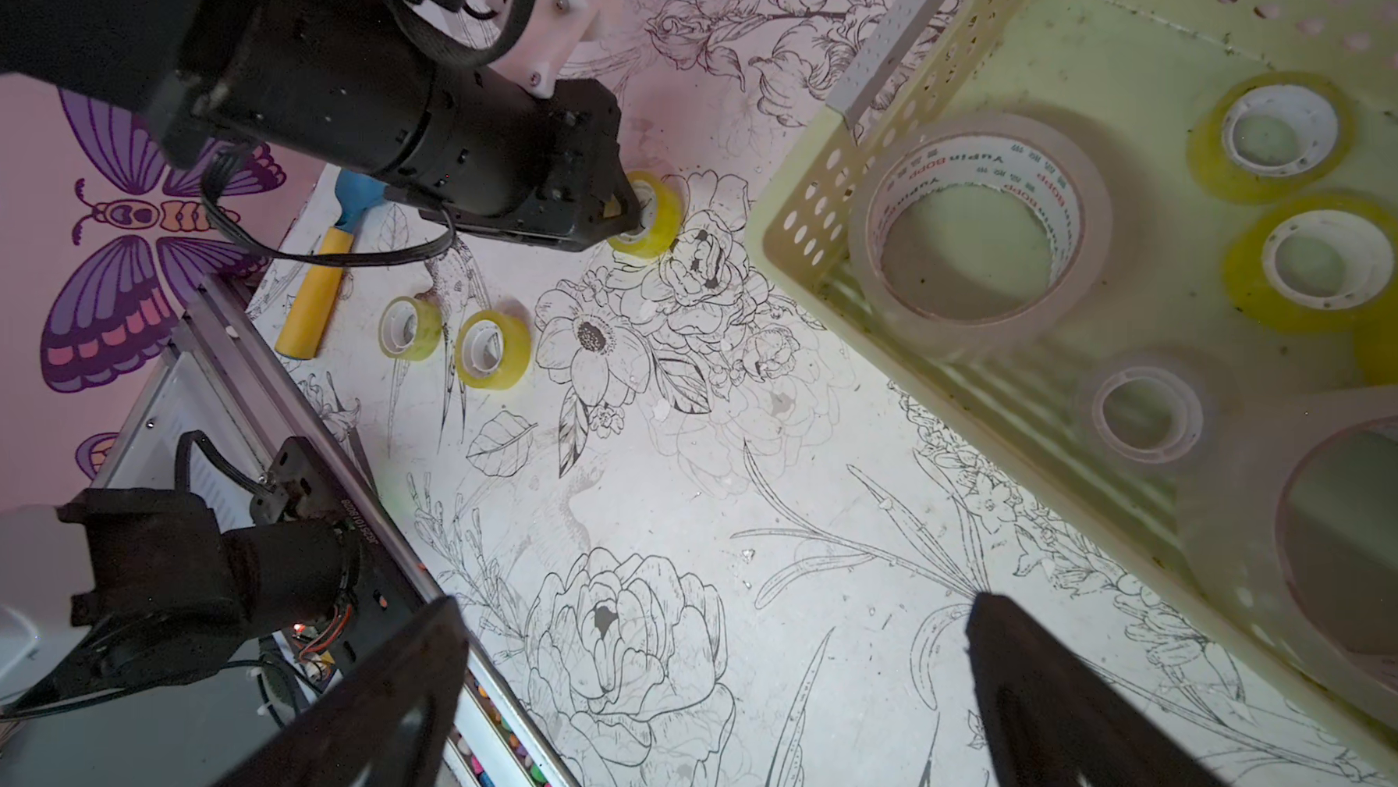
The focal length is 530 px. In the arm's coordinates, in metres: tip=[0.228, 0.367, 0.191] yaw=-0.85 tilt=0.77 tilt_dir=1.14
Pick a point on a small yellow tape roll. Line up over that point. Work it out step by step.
Small yellow tape roll: pixel (1275, 134)
Spot straight below the gripper: (854, 523)
Gap right in the picture ≈ 0.181 m
Gap up in the picture ≈ 0.152 m
Picture right, in the arm's axes = (cos(yaw), sin(yaw)) = (cos(-0.85), sin(-0.85)) = (0.660, -0.751)
Picture up, in the arm's axes = (-sin(yaw), cos(yaw)) = (0.751, 0.660)
Move = gap right × picture right + gap up × picture up = 0.181 × (0.660, -0.751) + 0.152 × (0.751, 0.660) = (0.234, -0.036) m
Goal = tip + move = (0.228, 0.367) + (0.234, -0.036) = (0.462, 0.331) m
Length of the move = √(0.234² + (-0.036)²) = 0.237 m
Lined up before moving (within 0.02 m)? 0.237 ≥ 0.02, so no
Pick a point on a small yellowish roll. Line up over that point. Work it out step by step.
Small yellowish roll: pixel (491, 355)
Spot straight below the gripper: (854, 523)
Gap right in the picture ≈ -0.232 m
Gap up in the picture ≈ 0.091 m
Picture right, in the arm's axes = (cos(yaw), sin(yaw)) = (cos(-0.85), sin(-0.85)) = (0.660, -0.751)
Picture up, in the arm's axes = (-sin(yaw), cos(yaw)) = (0.751, 0.660)
Move = gap right × picture right + gap up × picture up = -0.232 × (0.660, -0.751) + 0.091 × (0.751, 0.660) = (-0.085, 0.234) m
Goal = tip + move = (0.228, 0.367) + (-0.085, 0.234) = (0.143, 0.601) m
Length of the move = √((-0.085)² + 0.234²) = 0.249 m
Lined up before moving (within 0.02 m)? 0.249 ≥ 0.02, so no
